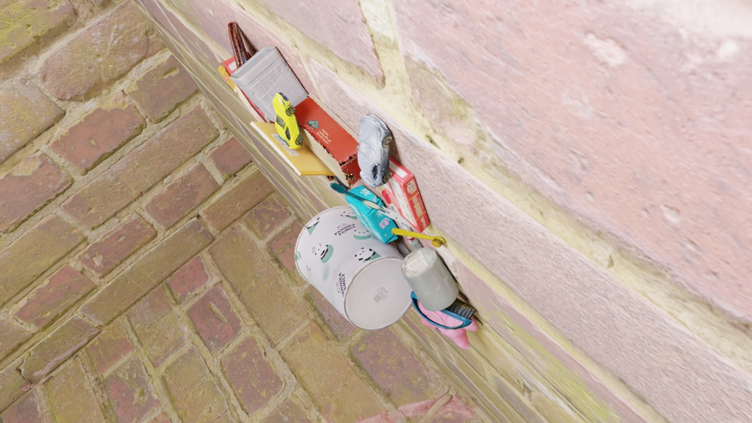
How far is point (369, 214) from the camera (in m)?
1.150
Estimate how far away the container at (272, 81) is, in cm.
99.5
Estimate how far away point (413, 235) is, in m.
1.006
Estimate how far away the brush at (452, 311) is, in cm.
114.0
